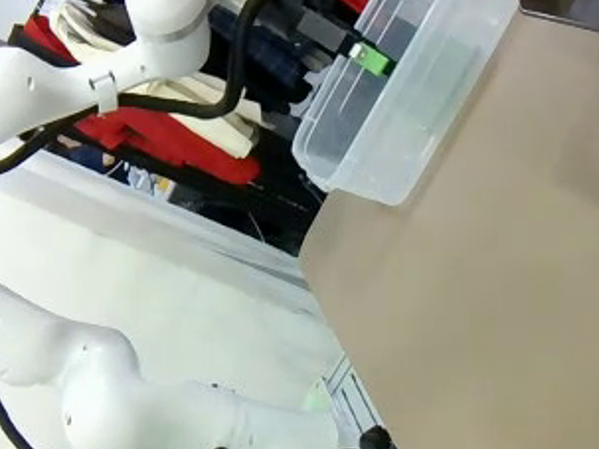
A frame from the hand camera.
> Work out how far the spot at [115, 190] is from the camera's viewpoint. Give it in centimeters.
Looks like 235 cm.
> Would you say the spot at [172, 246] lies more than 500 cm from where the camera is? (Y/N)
N
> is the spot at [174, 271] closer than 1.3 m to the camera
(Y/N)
N
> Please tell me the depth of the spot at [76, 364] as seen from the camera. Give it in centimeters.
Its depth is about 90 cm.
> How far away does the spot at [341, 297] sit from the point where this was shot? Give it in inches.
Depth: 35 in.
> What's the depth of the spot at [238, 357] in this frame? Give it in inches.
That's 86 in.
